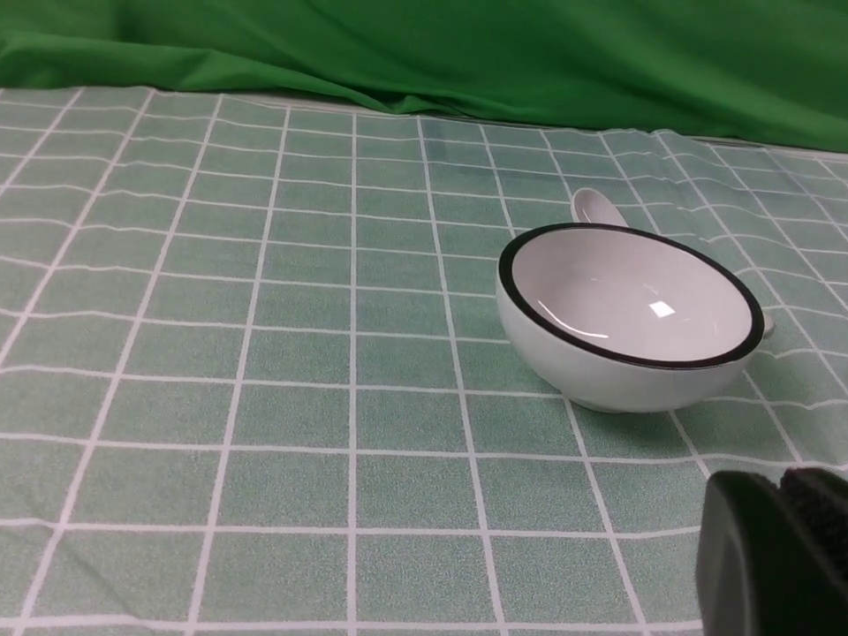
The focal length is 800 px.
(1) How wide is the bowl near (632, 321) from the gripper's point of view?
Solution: 10.9 cm.
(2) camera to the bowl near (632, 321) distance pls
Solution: 37.3 cm.
